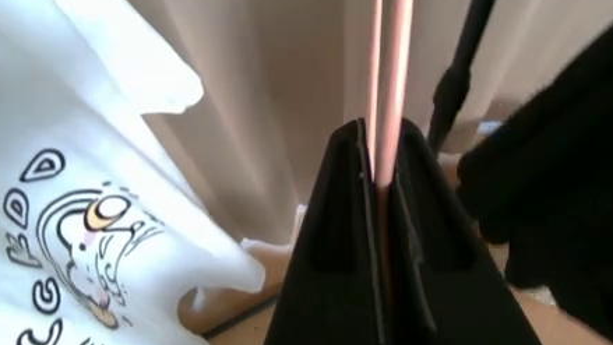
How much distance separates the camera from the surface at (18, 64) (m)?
Roughly 0.307 m.
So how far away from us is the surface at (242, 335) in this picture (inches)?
It's 42.8 in away.
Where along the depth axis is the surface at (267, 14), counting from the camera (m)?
0.540 m from the camera.
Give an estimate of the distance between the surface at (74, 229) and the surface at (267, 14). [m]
That's roughly 0.311 m.
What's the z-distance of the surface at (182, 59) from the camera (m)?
Approximately 0.478 m.
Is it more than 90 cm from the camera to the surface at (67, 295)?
No.
